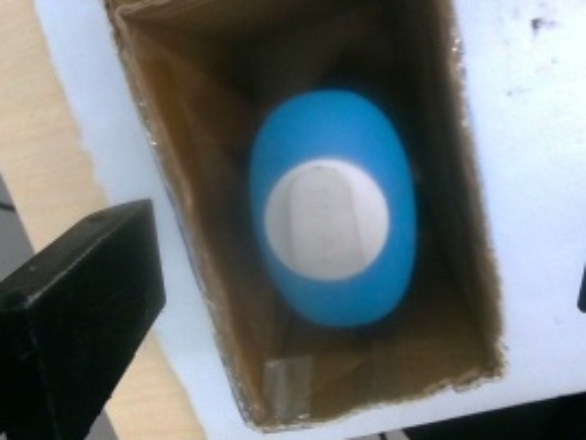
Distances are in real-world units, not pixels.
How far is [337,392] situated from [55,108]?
0.978 feet

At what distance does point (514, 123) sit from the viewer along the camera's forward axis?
28.6cm

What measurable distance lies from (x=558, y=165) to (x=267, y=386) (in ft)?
0.751

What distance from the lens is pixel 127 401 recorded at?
41.3 centimetres

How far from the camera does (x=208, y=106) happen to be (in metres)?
0.205

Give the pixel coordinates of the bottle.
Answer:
[335, 211]

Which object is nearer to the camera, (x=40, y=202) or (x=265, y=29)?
(x=265, y=29)

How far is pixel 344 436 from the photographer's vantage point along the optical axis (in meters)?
0.362

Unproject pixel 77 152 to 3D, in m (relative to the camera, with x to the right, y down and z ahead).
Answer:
(-0.159, -0.051, 0.360)

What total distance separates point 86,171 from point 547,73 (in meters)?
0.326

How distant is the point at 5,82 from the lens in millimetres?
353

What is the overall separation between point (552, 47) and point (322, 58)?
0.139 meters

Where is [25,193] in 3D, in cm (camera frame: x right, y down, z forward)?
(-20.6, -2.1, 37.8)

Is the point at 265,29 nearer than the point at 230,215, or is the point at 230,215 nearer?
the point at 230,215

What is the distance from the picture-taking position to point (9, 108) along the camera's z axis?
1.177 feet

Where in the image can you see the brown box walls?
[460, 163]

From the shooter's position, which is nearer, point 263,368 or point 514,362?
point 263,368

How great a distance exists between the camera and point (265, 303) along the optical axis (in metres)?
0.207

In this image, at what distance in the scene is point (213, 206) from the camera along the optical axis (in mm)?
180
